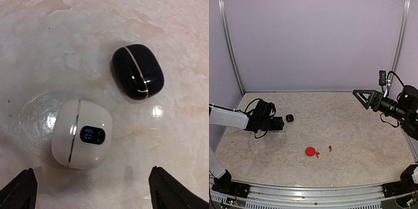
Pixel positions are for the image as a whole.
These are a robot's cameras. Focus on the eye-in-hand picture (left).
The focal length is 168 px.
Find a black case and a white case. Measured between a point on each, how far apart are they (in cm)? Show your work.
Black case: at (137, 72), depth ≈ 14.0 cm
White case: at (80, 133), depth ≈ 11.8 cm
Offset across the image ≈ 6.7 cm
Depth offset = 14.0 - 11.8 = 2.2 cm
Total distance = sqrt(offset across the image^2 + depth offset^2) = sqrt(6.7^2 + 2.2^2) = 7.1 cm
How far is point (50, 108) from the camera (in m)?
0.14
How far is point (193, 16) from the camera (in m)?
0.22
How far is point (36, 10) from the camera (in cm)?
16.7
